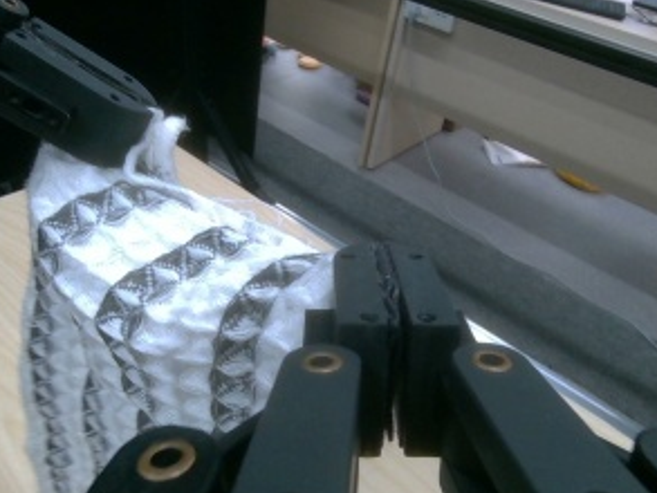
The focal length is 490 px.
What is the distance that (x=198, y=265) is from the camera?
0.129m

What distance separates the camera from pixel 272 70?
2611mm

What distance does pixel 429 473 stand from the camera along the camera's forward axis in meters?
0.391

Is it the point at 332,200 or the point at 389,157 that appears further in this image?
the point at 389,157

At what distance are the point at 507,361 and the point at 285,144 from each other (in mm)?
2042

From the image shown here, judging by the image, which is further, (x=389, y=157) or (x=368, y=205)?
(x=389, y=157)

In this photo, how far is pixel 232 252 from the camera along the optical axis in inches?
5.24

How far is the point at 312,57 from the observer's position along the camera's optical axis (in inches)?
76.42

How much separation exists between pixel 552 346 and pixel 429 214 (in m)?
0.647

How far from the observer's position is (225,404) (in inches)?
4.68

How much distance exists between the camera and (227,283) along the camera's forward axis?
4.86 inches

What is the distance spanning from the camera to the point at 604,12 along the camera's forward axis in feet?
4.532

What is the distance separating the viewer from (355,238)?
5.494 ft

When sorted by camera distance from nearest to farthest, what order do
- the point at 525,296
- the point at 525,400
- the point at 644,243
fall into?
the point at 525,400
the point at 525,296
the point at 644,243

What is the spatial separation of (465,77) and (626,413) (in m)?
1.091

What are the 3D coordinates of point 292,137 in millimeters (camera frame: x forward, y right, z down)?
(2093, -153, -466)

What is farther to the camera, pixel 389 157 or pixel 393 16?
pixel 389 157

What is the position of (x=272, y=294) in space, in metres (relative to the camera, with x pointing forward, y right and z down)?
(0.120, -0.014, 0.012)

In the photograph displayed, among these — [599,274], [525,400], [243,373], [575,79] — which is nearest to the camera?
[525,400]

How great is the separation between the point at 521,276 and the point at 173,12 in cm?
134.3

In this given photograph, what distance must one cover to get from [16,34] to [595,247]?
2029 millimetres

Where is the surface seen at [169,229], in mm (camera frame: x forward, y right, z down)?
(139, -45, -5)

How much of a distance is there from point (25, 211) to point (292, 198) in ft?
4.175
